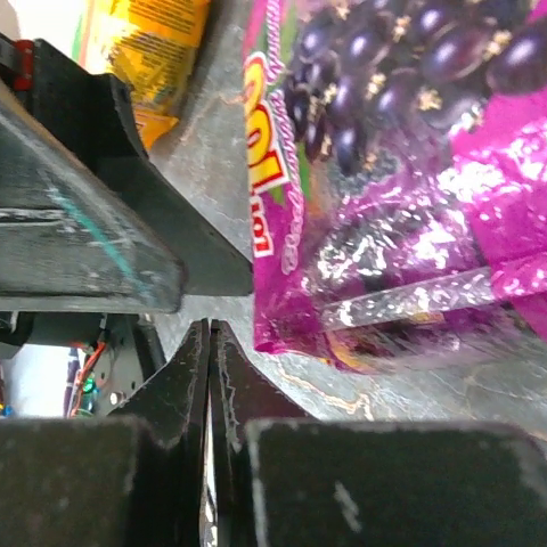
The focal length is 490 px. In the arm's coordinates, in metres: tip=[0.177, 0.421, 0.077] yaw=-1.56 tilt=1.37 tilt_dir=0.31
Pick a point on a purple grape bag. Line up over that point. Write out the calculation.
Purple grape bag: pixel (474, 130)
Where the gripper would land: (209, 330)
Error right in the image: about 0.086 m
Error up in the image: about 0.022 m
Image right, in the arm's axes = (cos(yaw), sin(yaw)) = (cos(-1.56), sin(-1.56)) = (0.011, -1.000)
Image up, in the arm's axes = (-sin(yaw), cos(yaw)) = (1.000, 0.011)
Move = error right * image right + error up * image up = 0.086 * (0.011, -1.000) + 0.022 * (1.000, 0.011) = (0.023, -0.086) m
Goal = tip + move = (0.177, 0.421) + (0.023, -0.086) = (0.200, 0.335) m
Length of the move = sqrt(0.023^2 + (-0.086)^2) = 0.089 m
Lined up to begin with (within 0.02 m)? 0.089 >= 0.02, so no
